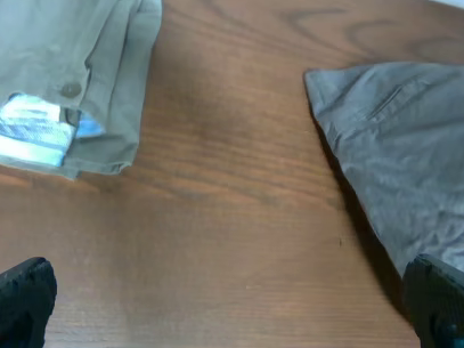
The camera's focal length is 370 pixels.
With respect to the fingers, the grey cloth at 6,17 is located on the left.
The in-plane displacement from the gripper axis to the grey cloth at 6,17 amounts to 209 millimeters to the left and 28 millimeters up.
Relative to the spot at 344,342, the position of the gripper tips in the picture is higher.
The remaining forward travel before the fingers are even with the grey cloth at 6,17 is 286 millimeters.
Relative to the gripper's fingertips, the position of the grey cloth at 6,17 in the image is higher.
